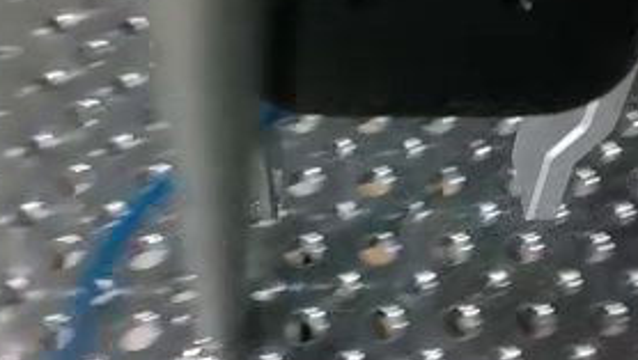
Along the camera's viewing axis, the spot at pixel [526, 294] is 18.4 cm out.
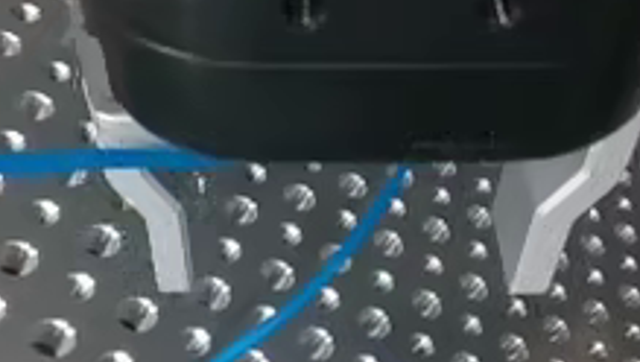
Along the camera's viewing axis, the spot at pixel [33, 97] is 21.8 cm out.
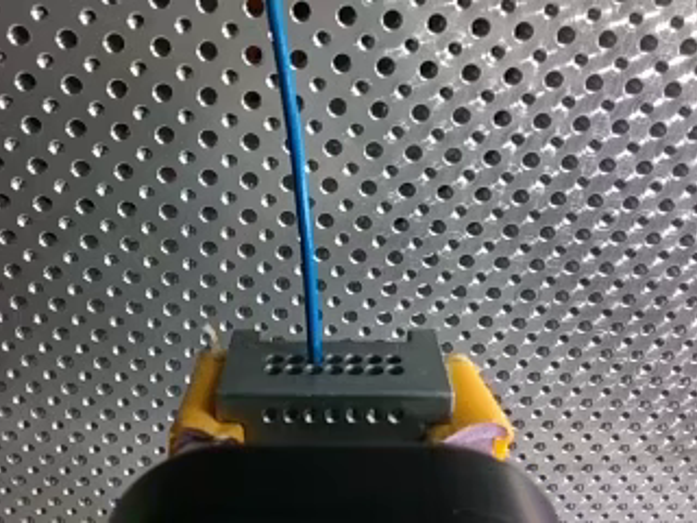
Along the camera's viewing axis, the spot at pixel [29, 397] is 38.5 cm out.
